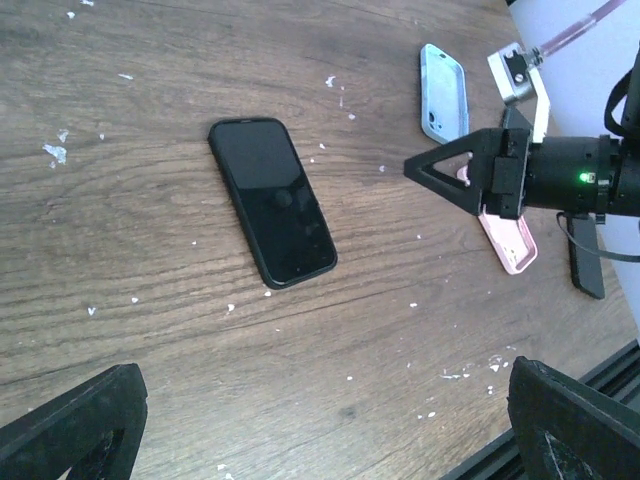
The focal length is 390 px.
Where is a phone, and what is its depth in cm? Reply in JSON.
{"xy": [285, 229], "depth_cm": 33.6}
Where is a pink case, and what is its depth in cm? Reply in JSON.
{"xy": [510, 235], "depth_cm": 52.2}
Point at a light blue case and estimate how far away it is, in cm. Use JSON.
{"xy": [445, 112], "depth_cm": 52.3}
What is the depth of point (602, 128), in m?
0.691
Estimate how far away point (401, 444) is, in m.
0.345
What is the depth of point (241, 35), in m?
0.386
